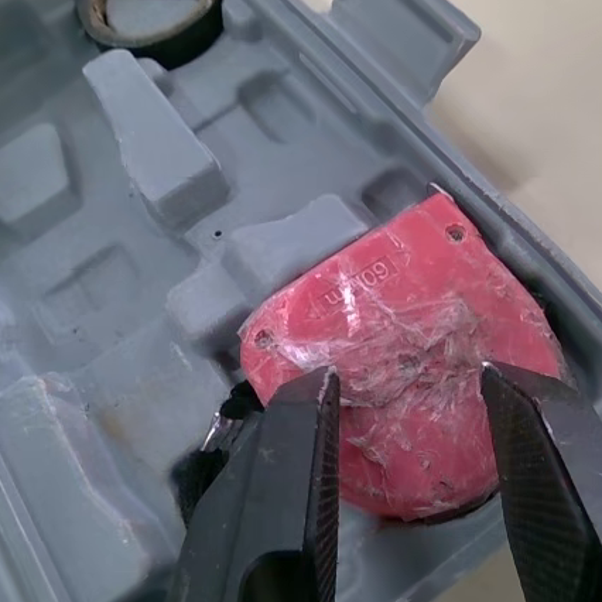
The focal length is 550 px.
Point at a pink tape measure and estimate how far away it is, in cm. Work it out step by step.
Pixel: (404, 339)
Opposite edges: (323, 260), (495, 468)
Apparent size = sqrt((495 - 323)^2 + (468 - 260)^2) = 270 px
Actual size: about 5.1 cm
Distance = focal length * actual size / apparent size = 550 * 5.1 / 270 = 10.4 cm
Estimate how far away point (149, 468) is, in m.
0.110
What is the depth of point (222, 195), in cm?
12.9
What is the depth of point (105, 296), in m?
0.127
